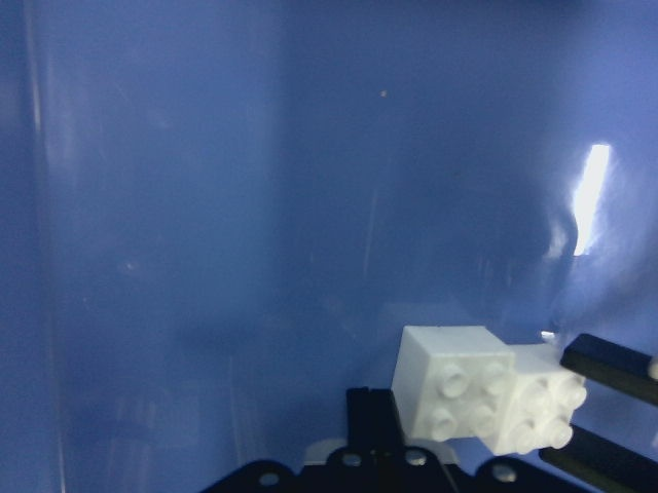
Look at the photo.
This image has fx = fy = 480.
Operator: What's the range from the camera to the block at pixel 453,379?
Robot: Looks like 15.0 cm.
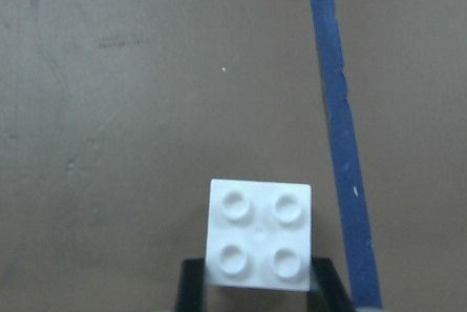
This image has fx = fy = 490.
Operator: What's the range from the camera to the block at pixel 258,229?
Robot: Looks like 14.7 cm.
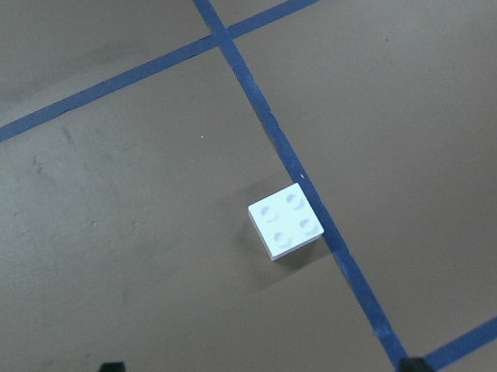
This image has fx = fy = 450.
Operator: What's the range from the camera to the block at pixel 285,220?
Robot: Looks like 24.8 cm.
